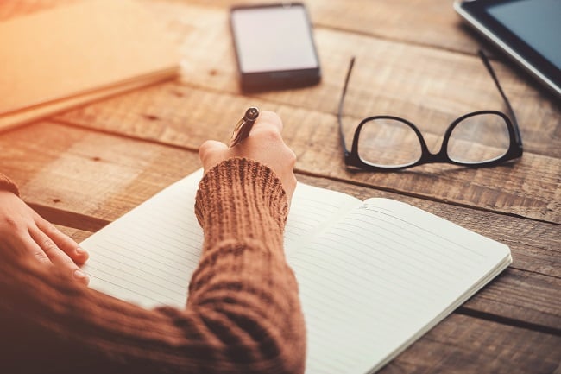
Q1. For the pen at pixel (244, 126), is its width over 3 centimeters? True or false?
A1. false

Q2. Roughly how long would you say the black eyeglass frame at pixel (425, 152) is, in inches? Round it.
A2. 6 inches

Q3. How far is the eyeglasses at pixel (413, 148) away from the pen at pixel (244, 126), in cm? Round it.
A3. 16 centimeters

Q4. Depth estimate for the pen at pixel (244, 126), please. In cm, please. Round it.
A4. 73 centimeters

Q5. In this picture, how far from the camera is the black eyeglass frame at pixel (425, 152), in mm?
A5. 774 millimeters

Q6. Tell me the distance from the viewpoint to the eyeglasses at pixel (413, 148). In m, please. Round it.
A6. 0.80 meters

